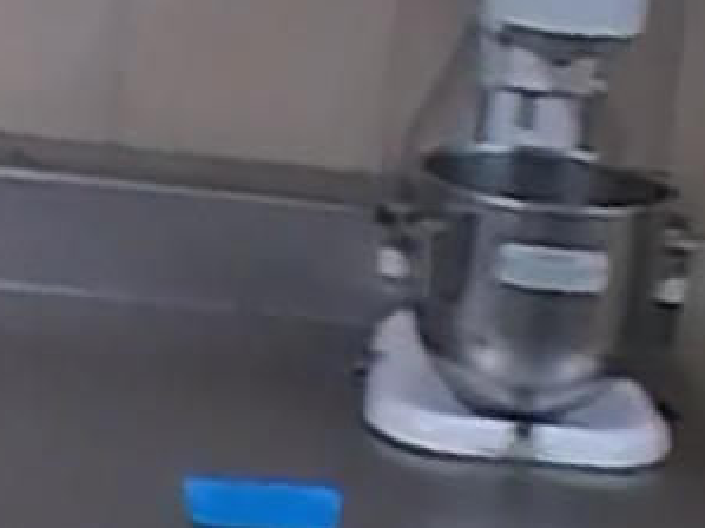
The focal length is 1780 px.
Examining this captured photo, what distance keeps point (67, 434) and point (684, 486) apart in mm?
606

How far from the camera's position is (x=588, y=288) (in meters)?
1.52

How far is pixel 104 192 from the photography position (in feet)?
6.14

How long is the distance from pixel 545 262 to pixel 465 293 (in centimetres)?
9.3

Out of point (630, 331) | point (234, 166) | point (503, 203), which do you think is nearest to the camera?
point (503, 203)

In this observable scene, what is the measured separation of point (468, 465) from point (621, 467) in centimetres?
14.2

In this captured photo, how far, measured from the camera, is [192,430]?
5.689 ft

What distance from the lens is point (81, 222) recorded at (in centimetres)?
183.5

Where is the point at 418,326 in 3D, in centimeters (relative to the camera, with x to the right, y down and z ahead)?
(6.1, 5.8, 165.4)

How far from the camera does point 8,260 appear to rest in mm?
1845

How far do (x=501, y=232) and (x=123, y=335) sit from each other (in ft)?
1.50

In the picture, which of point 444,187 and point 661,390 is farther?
point 661,390

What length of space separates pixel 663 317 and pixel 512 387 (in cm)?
16.7

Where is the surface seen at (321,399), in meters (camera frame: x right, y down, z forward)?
(-0.030, 0.132, 1.740)

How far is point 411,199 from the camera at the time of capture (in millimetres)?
1634

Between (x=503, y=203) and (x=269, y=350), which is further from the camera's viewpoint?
(x=269, y=350)

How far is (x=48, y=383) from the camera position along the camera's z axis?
5.855ft

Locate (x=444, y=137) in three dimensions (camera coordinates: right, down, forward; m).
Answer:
(0.095, -0.130, 1.833)

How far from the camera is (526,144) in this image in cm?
171.5

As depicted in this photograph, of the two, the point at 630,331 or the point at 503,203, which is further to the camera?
the point at 630,331

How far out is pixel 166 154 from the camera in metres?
1.90

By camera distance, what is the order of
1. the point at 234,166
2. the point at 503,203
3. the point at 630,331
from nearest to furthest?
1. the point at 503,203
2. the point at 630,331
3. the point at 234,166

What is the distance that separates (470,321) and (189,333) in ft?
1.07
